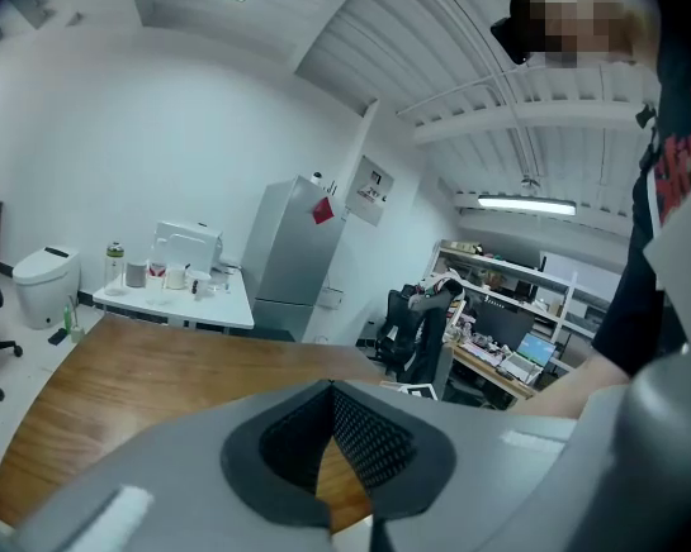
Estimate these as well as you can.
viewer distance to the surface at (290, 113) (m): 1.481
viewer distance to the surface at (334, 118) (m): 1.705
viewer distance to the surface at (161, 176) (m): 1.065
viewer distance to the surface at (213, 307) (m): 0.666
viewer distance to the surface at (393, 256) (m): 2.405
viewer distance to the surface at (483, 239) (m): 3.455
